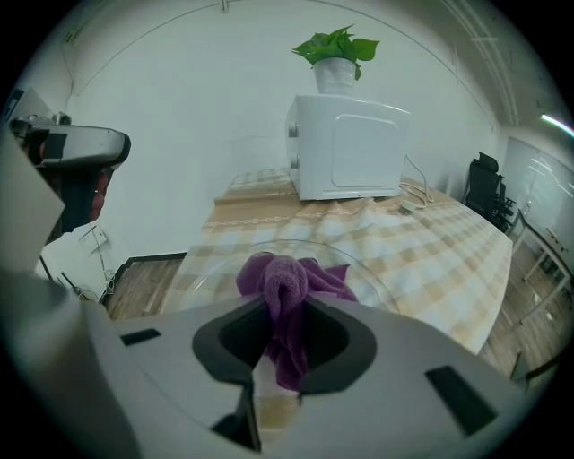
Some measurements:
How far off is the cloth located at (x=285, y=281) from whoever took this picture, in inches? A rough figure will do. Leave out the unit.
3

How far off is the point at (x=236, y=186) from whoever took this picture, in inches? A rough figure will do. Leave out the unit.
23

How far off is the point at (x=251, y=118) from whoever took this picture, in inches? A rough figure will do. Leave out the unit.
29

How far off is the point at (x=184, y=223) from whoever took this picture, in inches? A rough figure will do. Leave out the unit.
43

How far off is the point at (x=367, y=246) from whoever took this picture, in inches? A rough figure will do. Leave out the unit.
8

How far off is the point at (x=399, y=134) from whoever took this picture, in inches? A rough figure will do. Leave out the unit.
9

